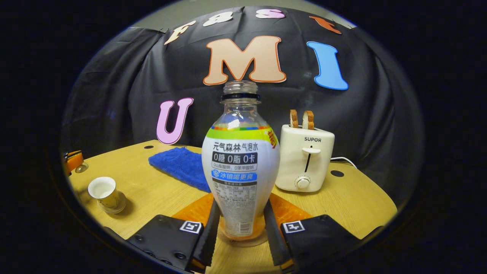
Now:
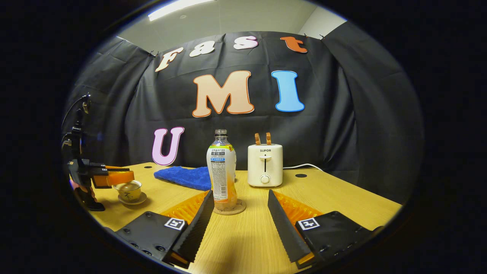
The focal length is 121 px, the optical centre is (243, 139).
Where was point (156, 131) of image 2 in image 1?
[162, 104]
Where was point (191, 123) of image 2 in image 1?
[202, 93]
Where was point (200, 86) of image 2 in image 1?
[214, 50]
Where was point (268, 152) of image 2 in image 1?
[316, 142]
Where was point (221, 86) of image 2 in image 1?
[242, 49]
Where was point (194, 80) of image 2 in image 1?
[208, 45]
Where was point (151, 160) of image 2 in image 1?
[155, 137]
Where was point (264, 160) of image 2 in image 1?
[309, 154]
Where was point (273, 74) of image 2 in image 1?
[309, 44]
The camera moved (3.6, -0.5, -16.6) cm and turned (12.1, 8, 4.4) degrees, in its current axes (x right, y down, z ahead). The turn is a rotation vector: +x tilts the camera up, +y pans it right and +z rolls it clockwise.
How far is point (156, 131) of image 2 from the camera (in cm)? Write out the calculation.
Match in image 1: (162, 104)
Lens distortion: too large to triangulate
Estimated depth ≈ 75.7 cm
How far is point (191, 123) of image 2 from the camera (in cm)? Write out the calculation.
Match in image 1: (202, 93)
Lens distortion: too large to triangulate
Estimated depth ≈ 71.3 cm
